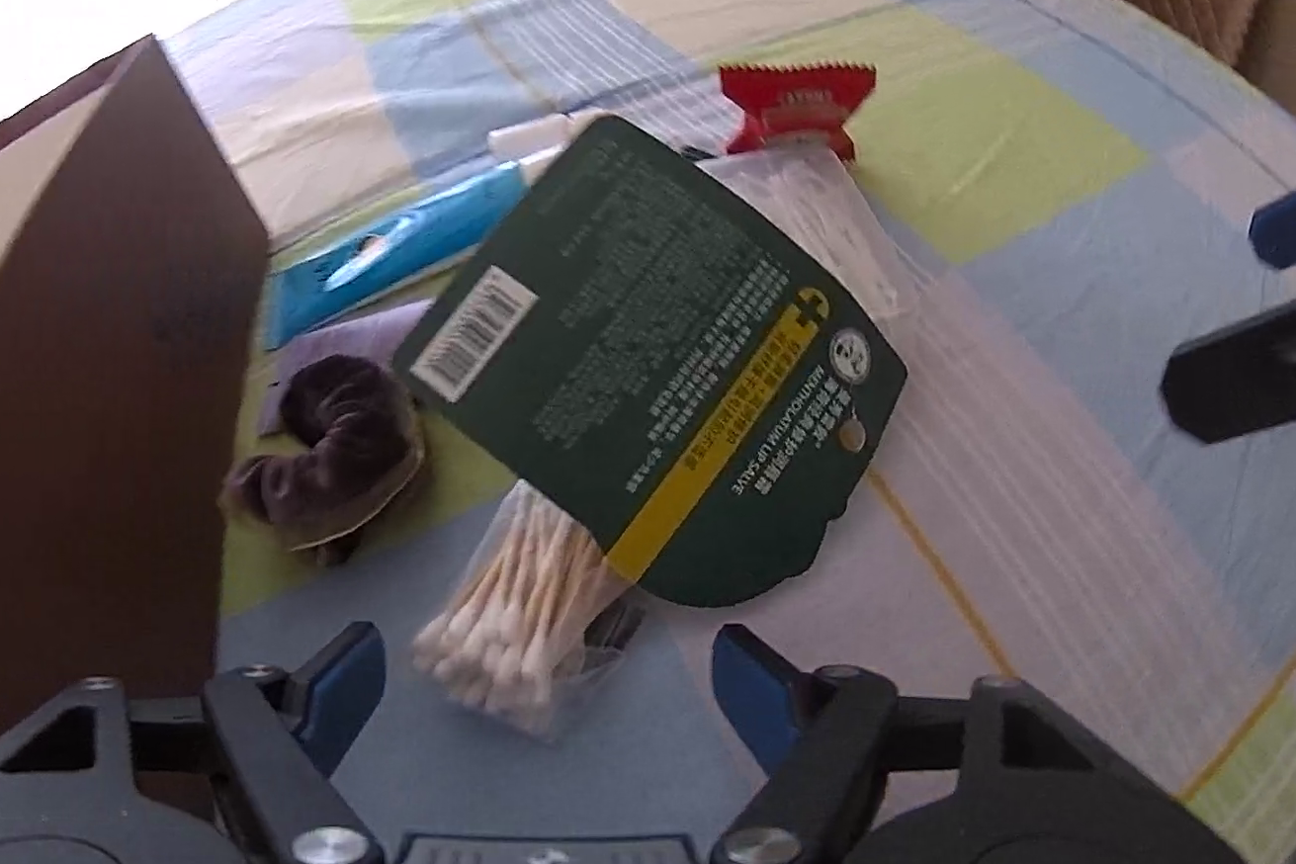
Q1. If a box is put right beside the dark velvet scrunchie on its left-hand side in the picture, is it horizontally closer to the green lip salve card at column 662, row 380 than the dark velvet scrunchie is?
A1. no

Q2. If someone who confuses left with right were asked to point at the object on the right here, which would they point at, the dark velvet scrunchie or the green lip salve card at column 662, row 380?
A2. the dark velvet scrunchie

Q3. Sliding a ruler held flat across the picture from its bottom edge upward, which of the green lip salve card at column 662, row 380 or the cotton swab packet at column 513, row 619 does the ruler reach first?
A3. the cotton swab packet

